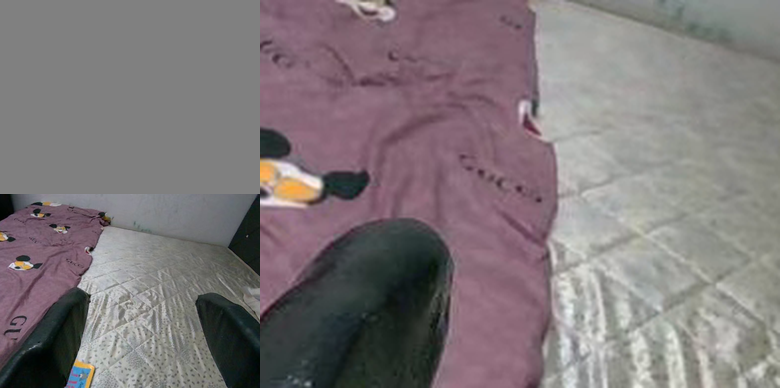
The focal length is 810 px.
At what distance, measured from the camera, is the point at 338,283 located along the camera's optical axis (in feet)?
0.271

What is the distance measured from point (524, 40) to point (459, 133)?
332mm

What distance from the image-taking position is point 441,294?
0.100 m

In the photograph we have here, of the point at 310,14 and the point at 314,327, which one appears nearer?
the point at 314,327

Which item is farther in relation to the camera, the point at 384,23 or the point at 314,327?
the point at 384,23

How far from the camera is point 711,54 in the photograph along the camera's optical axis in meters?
1.413

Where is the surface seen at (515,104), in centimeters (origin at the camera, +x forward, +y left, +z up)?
(97.1, 0.3, 10.6)

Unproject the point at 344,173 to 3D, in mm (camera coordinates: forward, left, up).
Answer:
(782, 157, 18)

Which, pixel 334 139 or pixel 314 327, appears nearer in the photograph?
pixel 314 327

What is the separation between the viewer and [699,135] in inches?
43.74

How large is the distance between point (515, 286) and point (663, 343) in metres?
0.144

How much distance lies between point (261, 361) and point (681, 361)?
2.166 ft

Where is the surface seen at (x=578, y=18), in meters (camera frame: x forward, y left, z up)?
(1.373, -0.102, 0.295)

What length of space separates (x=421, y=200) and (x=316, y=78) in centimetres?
22.8

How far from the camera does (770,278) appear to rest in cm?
84.8

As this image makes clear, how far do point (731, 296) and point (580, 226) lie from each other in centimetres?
17.1

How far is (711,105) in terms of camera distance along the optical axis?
1208 millimetres

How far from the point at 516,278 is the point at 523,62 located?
0.473 meters

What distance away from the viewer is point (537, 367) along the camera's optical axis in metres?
0.617

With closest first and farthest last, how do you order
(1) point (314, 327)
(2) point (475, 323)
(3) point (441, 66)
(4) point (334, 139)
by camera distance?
(1) point (314, 327)
(2) point (475, 323)
(4) point (334, 139)
(3) point (441, 66)

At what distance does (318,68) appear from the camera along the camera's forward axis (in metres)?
0.929

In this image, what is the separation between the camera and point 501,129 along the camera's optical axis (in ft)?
3.023

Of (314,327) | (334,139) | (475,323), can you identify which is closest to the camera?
(314,327)
